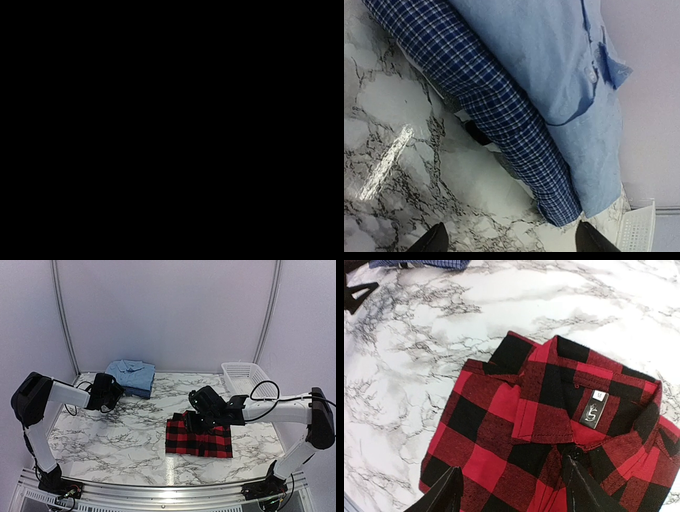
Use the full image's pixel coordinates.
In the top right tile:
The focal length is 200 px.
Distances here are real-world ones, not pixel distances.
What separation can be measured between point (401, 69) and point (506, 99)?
8.2 cm

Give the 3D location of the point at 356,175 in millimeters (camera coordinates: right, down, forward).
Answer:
(-95, 30, 95)

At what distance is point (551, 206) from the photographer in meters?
0.17

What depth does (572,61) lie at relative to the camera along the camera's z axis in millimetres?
116

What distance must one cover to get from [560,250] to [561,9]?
0.29 meters

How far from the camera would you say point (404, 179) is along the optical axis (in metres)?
0.12

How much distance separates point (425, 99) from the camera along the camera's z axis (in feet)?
0.46

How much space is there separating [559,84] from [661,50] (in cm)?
28.4

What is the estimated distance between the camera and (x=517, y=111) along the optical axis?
11.6 cm

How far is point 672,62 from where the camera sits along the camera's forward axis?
25.9cm

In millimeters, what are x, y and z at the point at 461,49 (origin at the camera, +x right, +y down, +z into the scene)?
(-26, -39, 97)

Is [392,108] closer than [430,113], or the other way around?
[392,108]

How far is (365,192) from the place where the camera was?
0.322ft

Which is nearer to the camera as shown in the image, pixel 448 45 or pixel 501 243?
pixel 448 45

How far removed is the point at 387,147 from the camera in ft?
0.37

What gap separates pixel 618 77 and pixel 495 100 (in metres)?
0.14

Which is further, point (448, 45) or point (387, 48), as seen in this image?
point (387, 48)
